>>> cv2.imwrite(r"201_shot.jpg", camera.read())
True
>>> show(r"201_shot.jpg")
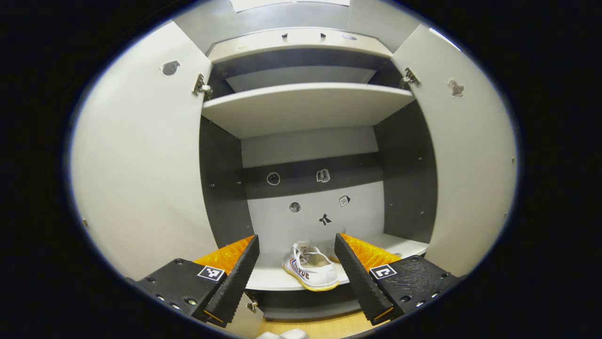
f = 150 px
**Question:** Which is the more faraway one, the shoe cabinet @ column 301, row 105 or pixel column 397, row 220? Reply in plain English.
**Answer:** Probably pixel column 397, row 220.

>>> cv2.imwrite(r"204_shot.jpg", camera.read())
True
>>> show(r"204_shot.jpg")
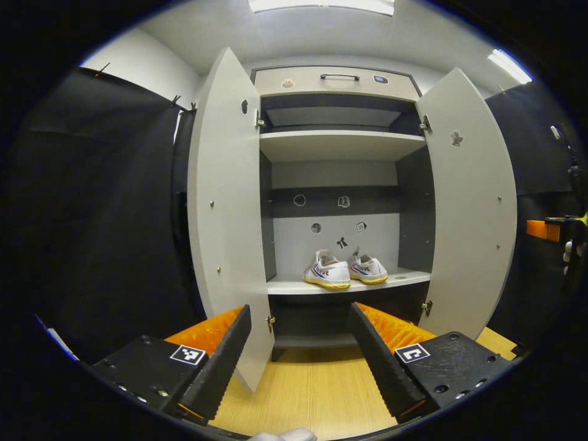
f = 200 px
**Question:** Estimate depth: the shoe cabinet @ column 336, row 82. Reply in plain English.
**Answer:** 44.0 cm from the camera.

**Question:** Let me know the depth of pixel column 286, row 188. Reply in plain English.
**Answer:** Looks like 73.0 cm.

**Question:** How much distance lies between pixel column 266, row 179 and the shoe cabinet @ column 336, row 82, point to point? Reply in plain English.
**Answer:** Around 42.9 cm, point to point.

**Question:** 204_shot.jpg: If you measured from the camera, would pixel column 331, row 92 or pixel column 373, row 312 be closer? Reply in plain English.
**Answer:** Going with pixel column 373, row 312.

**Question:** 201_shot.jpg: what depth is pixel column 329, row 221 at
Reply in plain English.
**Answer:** Looks like 49.8 cm.

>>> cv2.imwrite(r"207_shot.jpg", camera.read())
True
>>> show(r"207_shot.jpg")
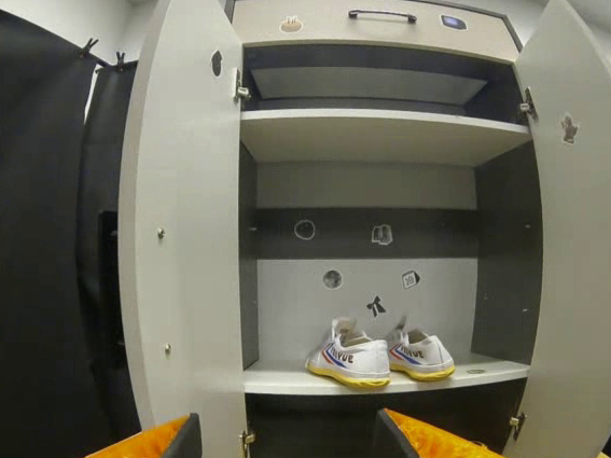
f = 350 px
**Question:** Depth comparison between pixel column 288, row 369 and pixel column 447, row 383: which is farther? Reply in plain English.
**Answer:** Pixel column 288, row 369, I'd say.

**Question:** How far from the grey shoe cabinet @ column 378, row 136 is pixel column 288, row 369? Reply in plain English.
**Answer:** It's about 52.4 cm.

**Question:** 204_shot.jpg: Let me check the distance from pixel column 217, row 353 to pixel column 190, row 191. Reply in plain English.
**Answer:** The distance is about 19.8 cm.

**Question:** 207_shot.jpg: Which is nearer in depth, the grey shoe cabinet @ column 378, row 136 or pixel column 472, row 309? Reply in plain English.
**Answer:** Should be the grey shoe cabinet @ column 378, row 136.

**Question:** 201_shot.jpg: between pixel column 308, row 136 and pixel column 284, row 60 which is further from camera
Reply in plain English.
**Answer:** That's pixel column 308, row 136.

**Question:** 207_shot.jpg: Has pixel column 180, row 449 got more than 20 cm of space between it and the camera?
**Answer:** No

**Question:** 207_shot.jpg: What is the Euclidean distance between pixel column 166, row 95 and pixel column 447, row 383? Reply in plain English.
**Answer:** Approximately 56.2 cm.

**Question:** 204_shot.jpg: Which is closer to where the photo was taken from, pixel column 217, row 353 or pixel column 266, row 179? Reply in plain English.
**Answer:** The nearer one is pixel column 217, row 353.

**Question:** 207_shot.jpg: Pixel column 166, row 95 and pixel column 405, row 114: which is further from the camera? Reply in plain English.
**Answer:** Pixel column 405, row 114 sits farther back.

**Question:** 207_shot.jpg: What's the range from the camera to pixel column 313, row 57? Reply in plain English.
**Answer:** Roughly 56.2 cm from the viewpoint.

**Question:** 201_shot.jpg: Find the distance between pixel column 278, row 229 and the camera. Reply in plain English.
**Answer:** Around 48.3 cm.

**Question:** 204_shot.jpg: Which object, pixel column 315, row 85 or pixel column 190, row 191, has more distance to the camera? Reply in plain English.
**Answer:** Pixel column 315, row 85 is deeper.

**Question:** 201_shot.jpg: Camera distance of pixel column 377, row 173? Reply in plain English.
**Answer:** Depth: 51.5 cm.

